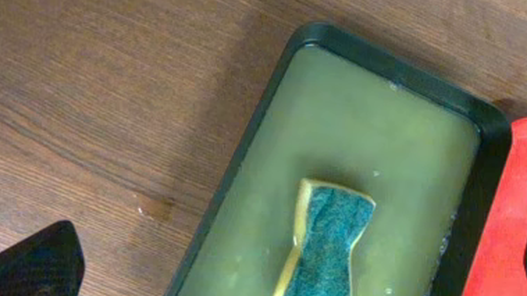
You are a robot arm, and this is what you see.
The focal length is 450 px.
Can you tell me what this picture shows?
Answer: A dark-rimmed tray of cloudy greenish liquid sits on a wooden surface, with a teal and pale yellow item in it and something red beside it.
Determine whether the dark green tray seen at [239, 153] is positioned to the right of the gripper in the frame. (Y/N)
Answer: N
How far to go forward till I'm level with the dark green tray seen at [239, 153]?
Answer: Approx. 8.1 inches
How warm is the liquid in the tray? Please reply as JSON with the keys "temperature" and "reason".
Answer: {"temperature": null, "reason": "The photo doesn't show how warm or cold the liquid is, so I can't tell."}
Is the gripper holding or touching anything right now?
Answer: It doesn't appear to be holding or touching anything in view.
